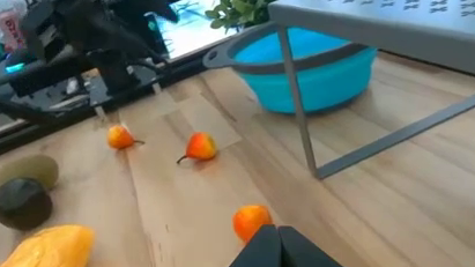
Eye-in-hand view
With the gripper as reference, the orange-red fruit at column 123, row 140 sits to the left.
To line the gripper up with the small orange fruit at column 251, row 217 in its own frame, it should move 0.8 centimetres left and 7.2 centimetres down.
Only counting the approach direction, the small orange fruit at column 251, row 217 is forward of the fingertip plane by 15.6 centimetres.
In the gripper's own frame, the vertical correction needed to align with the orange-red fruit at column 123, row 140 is 7.7 centimetres down.
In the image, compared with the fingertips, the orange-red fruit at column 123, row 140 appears higher.
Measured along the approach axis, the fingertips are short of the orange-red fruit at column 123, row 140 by 39.4 centimetres.
